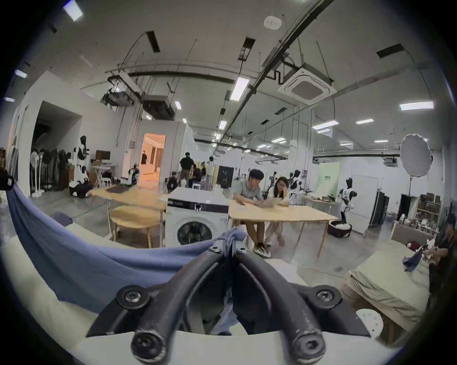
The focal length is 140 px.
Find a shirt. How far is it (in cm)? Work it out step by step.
Position in the image: (240, 186)
Edge pixels: (232, 183), (260, 193)
Apparent size = √((260 - 232)² + (193 - 183)²) = 30 px
True size ≈ 48.7 cm
Distance from the camera = focal length × true size / apparent size = 140 × 48.7 / 30 = 227.3 cm
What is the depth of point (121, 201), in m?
1.03
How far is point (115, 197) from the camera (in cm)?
107.5
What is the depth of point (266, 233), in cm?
215.0
